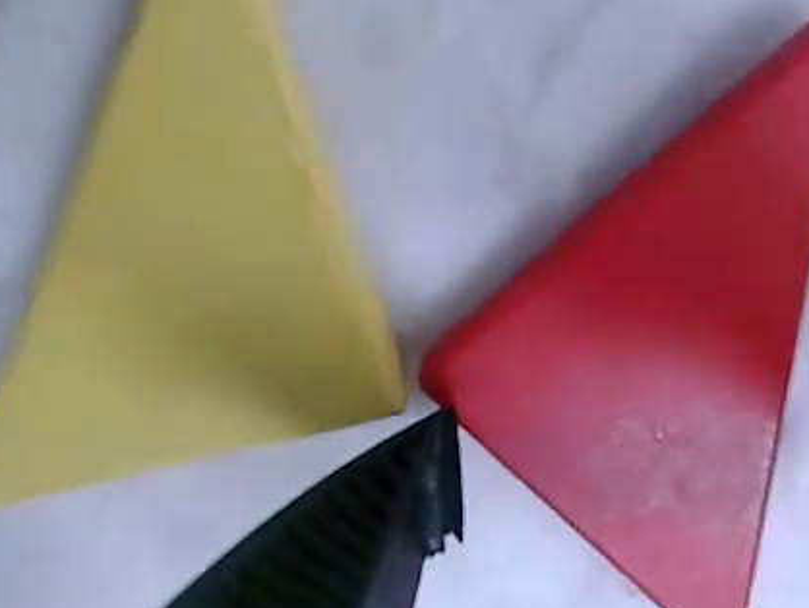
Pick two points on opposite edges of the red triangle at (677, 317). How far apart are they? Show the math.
True size ≈ 3.8 cm
Opposite edges: (505, 284), (796, 340)
Size in pixels = √((796 − 505)² + (340 − 284)²) = 296 px
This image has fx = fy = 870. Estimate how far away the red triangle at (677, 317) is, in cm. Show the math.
Depth = focal length × true size / size in pixels = 870 × 3.8 / 296 = 11.2 cm
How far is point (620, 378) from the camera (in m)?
0.115
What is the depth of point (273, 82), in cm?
10.2
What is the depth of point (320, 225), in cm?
10.9
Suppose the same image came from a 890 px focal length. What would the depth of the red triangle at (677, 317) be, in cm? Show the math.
Depth = focal length × true size / size in pixels = 890 × 3.8 / 296 = 11.4 cm
